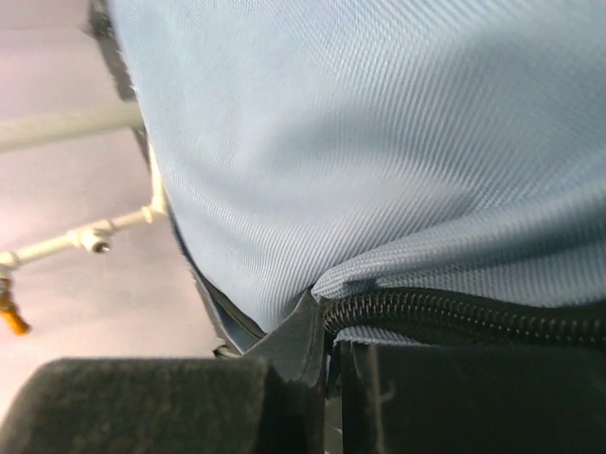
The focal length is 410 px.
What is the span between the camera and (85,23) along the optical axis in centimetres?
86.5

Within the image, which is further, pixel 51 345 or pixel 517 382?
pixel 51 345

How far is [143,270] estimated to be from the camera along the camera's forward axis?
0.882 m

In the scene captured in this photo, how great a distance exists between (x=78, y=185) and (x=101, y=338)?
0.303 metres

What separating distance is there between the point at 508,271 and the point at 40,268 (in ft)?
2.915

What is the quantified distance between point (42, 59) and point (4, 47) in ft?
0.187

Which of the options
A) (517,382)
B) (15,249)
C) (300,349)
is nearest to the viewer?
(517,382)

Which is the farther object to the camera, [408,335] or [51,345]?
[51,345]

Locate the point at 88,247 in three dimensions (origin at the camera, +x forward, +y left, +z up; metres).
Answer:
(0.740, 0.367, -0.035)

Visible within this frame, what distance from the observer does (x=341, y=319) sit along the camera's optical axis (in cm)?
9.9

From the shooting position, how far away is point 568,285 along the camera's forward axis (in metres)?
0.089

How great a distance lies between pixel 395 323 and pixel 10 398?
89.4 cm

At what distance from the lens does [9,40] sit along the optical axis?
82.2 cm

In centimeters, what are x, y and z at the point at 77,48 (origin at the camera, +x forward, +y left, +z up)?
(87.3, 45.4, 36.1)

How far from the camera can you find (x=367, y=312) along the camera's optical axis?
10.2cm

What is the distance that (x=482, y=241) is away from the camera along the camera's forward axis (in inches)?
3.60

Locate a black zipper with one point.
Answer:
(526, 317)

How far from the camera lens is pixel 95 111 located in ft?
1.328
